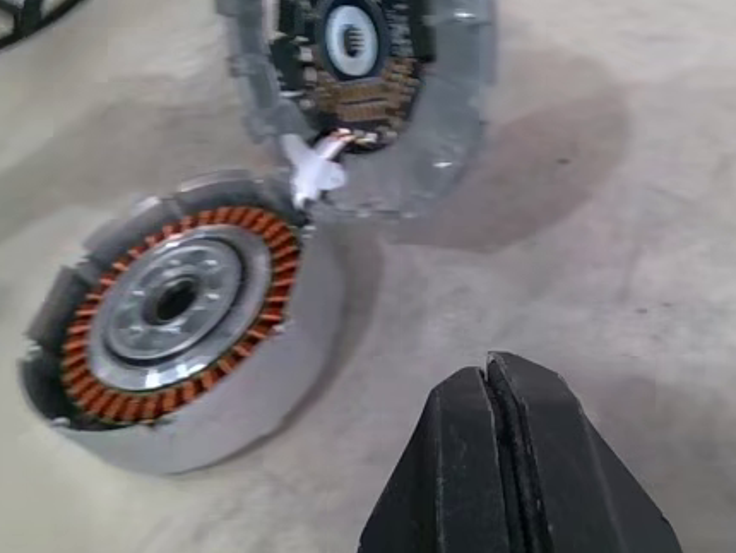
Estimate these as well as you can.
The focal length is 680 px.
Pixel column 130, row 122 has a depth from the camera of 0.349 m.
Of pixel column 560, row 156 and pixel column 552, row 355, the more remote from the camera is pixel column 560, row 156.
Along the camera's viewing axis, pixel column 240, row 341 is 0.185 m out.
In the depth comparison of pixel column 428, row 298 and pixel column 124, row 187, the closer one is pixel column 428, row 298.
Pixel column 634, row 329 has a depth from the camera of 0.166 m.
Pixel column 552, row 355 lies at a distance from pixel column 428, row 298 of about 0.043 m.
